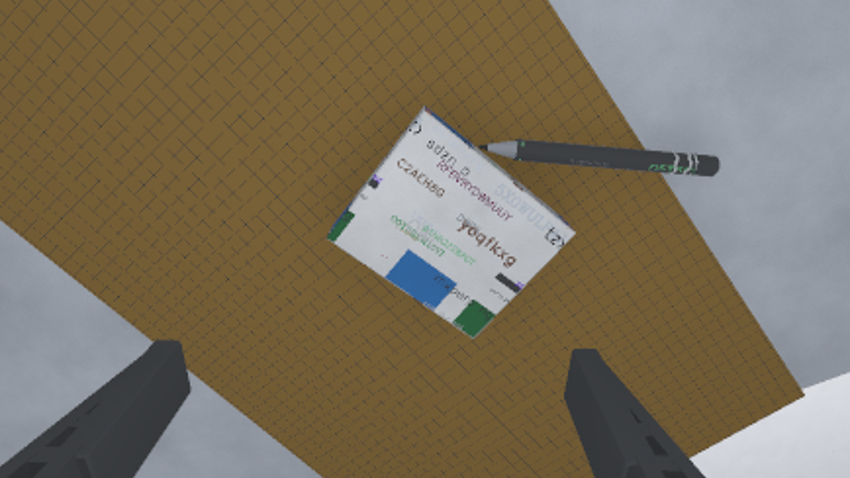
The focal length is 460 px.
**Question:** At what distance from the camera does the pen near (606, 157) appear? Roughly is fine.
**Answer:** about 0.23 m

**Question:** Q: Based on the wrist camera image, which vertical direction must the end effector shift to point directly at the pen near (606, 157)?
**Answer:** up

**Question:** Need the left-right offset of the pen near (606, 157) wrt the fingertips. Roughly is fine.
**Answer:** right 0.10 m

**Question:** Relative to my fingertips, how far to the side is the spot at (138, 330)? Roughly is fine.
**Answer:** left 0.16 m

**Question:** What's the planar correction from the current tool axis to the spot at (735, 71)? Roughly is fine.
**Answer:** right 0.16 m and up 0.07 m

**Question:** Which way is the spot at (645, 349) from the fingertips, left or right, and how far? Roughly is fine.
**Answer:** right 0.14 m

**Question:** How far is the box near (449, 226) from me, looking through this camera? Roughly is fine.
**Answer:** about 0.23 m

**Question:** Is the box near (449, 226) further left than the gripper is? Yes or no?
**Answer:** no

